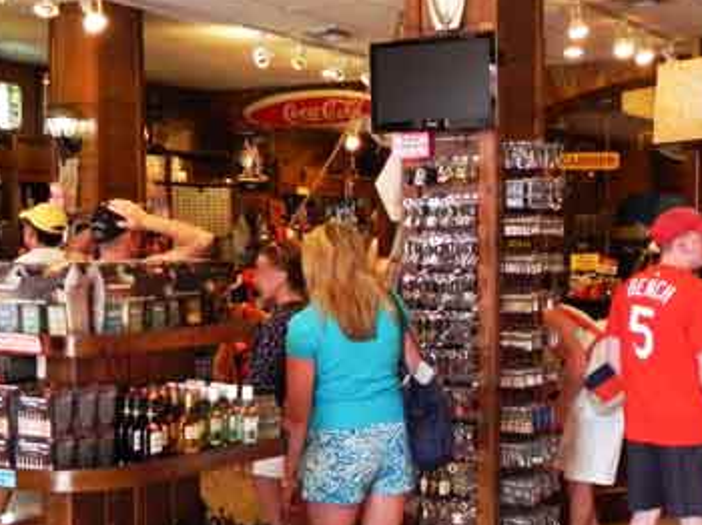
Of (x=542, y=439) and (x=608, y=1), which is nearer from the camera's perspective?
(x=542, y=439)

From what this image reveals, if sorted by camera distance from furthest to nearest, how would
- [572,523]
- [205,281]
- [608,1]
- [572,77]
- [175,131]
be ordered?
[175,131]
[572,77]
[608,1]
[572,523]
[205,281]

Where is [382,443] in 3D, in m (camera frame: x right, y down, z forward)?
(0.10, 0.58, 3.98)

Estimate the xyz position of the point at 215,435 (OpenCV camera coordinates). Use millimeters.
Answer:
(-371, 479, 3441)

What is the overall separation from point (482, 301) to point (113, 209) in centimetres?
153

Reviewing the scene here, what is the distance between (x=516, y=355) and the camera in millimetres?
5212

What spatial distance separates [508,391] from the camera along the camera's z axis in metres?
5.22

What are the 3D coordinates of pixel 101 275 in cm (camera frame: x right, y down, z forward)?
(-64, 4, 324)

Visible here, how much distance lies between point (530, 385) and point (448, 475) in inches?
20.3

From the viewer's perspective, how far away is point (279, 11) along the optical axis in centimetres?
941

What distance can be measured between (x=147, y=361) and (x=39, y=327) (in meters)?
0.41

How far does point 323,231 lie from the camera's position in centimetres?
401

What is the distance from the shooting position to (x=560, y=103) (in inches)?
462

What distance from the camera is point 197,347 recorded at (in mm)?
3671

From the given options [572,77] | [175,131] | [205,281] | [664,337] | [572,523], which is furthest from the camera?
[175,131]

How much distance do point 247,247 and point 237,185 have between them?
1.44 meters

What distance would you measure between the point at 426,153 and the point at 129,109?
188 inches

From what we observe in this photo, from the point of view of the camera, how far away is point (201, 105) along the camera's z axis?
1473 cm

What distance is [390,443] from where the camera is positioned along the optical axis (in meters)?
4.00

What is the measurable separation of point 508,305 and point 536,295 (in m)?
0.16

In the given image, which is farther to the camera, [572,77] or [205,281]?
[572,77]

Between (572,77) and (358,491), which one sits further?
(572,77)

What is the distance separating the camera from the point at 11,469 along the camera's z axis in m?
3.13
